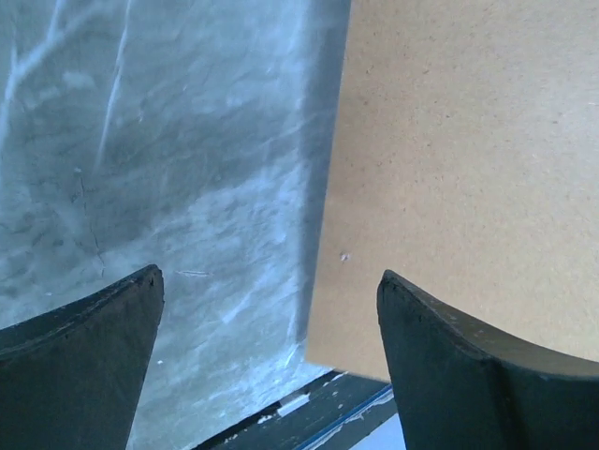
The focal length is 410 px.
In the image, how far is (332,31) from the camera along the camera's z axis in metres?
0.186

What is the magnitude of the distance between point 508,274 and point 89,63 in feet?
0.681

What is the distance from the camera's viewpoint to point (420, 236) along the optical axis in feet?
0.715

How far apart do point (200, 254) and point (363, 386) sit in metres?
0.242

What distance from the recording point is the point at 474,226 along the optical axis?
20.6cm

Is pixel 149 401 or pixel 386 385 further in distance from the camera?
pixel 386 385

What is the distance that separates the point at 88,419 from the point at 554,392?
0.307 feet

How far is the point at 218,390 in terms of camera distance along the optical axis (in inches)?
9.40

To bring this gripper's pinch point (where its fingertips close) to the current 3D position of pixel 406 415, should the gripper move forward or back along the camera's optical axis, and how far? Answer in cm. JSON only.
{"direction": "back", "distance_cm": 3.6}

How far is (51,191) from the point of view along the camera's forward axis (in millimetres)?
137

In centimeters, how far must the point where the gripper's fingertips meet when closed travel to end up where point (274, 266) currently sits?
7.7

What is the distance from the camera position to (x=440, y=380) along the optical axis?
0.294ft

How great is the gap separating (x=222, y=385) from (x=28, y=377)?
0.184 m

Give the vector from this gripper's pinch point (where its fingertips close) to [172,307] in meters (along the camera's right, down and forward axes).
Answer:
(-0.050, 0.021, 0.043)

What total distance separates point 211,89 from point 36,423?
0.126 metres

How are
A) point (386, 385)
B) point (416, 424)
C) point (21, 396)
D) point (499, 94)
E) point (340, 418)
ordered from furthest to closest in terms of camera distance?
1. point (386, 385)
2. point (340, 418)
3. point (499, 94)
4. point (416, 424)
5. point (21, 396)

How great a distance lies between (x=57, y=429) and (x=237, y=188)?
125mm

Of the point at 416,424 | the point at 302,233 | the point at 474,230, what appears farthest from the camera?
the point at 302,233

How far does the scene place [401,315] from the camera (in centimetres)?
11.9

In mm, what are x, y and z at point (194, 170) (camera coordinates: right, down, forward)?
(-44, -23, 169)

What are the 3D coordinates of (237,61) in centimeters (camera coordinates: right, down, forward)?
(-2.5, -6.6, 16.2)

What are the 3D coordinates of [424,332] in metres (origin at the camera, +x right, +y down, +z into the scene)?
(0.031, 0.026, 0.099)

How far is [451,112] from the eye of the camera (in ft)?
0.629

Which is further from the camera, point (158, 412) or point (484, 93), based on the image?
point (158, 412)

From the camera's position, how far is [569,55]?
0.559 feet

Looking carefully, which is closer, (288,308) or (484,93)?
(484,93)

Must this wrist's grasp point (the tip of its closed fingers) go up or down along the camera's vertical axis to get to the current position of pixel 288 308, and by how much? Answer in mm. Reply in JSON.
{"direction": "down", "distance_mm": 33}
